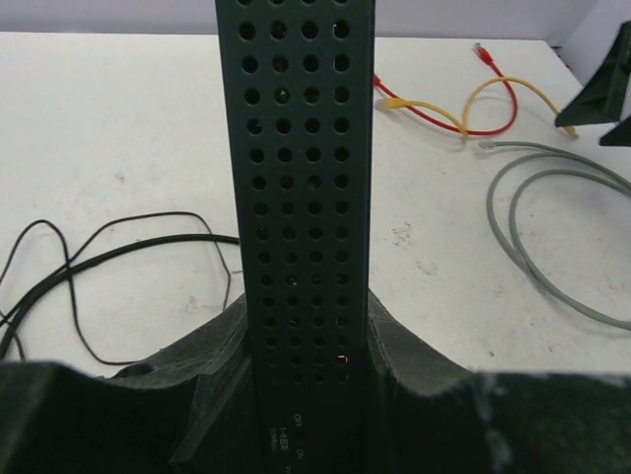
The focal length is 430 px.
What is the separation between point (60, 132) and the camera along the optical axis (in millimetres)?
449

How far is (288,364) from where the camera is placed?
83 millimetres

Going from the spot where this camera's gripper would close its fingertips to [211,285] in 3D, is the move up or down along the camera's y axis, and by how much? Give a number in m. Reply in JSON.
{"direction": "down", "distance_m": 0.027}

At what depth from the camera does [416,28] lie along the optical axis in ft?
2.29

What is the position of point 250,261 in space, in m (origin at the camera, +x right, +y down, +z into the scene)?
(-0.013, 0.005, 0.085)

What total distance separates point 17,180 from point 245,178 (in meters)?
0.43

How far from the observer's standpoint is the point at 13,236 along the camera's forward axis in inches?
15.03

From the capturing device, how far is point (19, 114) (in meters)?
0.45

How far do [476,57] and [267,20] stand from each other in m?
0.77

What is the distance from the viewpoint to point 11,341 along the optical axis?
34.0 cm

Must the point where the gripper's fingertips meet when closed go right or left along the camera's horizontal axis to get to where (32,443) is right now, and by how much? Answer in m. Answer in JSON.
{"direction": "left", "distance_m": 0.021}

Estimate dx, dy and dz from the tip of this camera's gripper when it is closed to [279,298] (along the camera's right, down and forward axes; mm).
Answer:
(-7, -6, -61)

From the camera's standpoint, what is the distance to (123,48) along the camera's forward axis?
0.53 metres

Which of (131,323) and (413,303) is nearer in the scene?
(131,323)

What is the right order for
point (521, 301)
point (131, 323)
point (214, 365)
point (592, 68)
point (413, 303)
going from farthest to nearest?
point (592, 68), point (521, 301), point (413, 303), point (131, 323), point (214, 365)

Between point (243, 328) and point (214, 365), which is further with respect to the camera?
point (243, 328)

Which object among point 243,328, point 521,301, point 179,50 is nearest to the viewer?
point 243,328

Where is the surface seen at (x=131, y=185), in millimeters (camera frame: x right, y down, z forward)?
(-186, -52, 438)

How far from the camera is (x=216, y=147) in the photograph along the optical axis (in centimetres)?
48.9

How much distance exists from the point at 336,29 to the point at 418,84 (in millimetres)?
629

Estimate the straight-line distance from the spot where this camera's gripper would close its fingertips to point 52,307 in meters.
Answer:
0.31

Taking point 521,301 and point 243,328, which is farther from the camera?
point 521,301

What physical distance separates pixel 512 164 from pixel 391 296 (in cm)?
30.7

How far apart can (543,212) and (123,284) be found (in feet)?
1.71

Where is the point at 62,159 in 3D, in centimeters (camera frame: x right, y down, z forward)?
(-25.3, -7.7, 43.3)

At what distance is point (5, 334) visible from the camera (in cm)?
33.9

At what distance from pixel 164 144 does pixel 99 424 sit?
48.0 cm
